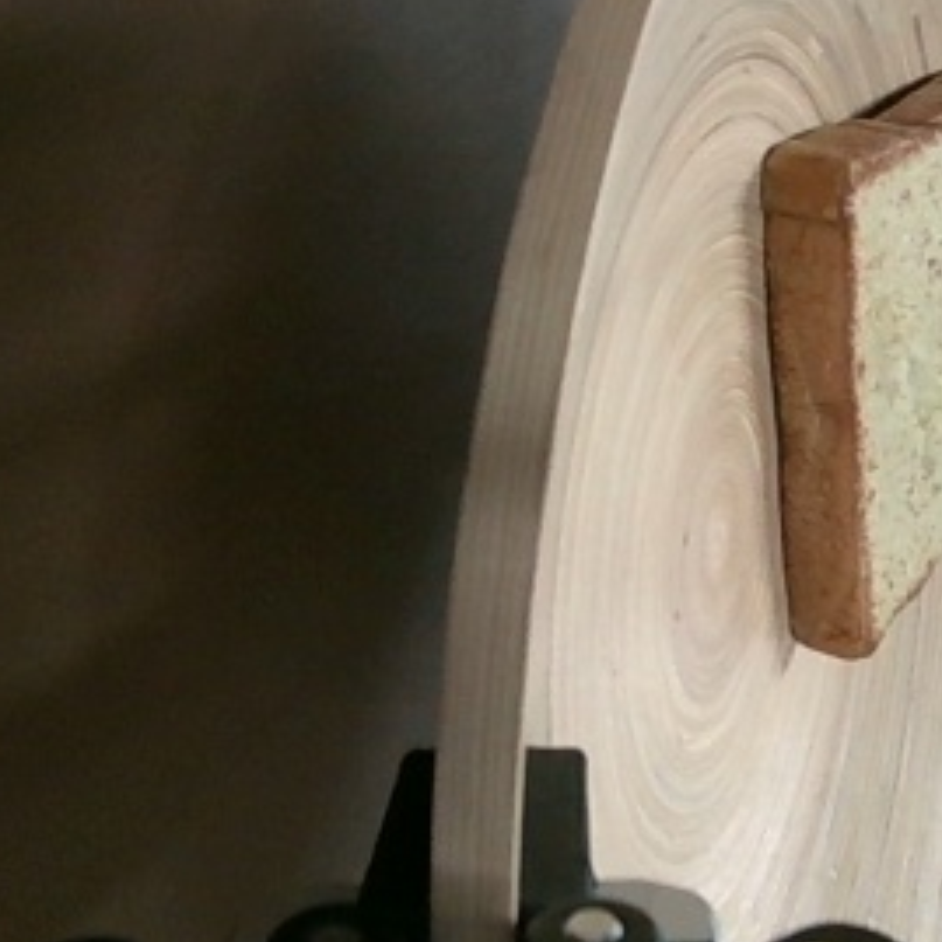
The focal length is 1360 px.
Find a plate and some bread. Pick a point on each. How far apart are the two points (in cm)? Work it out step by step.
Plate: at (674, 341), depth ~ 22.0 cm
Bread: at (936, 341), depth ~ 28.7 cm
Difference across the image ~ 6.0 cm
Depth difference = 28.7 - 22.0 = 6.7 cm
Total distance = sqrt(difference across the image**2 + depth difference**2) = sqrt(6.0**2 + 6.7**2) = 9.0 cm
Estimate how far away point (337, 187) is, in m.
0.229
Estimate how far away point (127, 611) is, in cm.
19.0
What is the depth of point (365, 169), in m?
0.237
